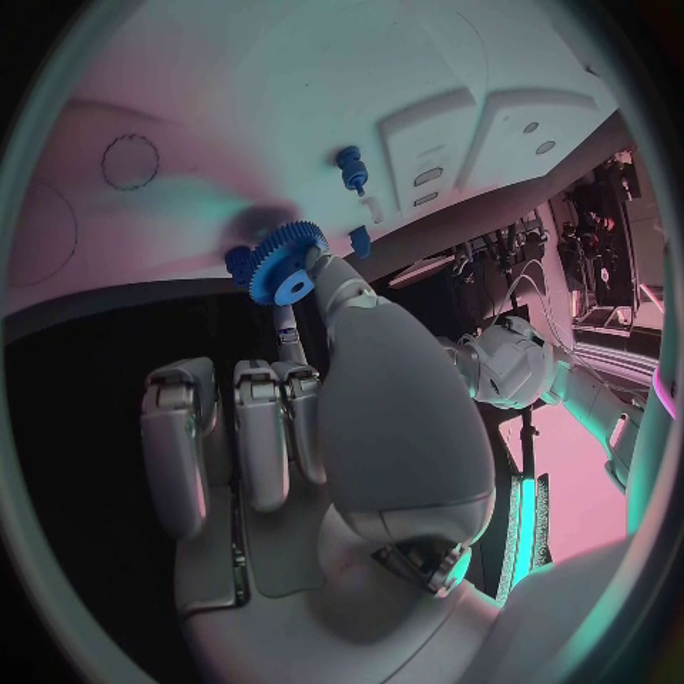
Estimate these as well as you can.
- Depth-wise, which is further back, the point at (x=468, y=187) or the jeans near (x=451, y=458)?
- I'd need a view that shows the jeans, and this one doesn't.
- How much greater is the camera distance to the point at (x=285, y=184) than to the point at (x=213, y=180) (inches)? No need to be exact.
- 1 inch
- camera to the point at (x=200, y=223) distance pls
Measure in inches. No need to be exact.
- 3 inches
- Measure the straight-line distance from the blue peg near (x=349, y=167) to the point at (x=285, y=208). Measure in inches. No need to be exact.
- 2 inches
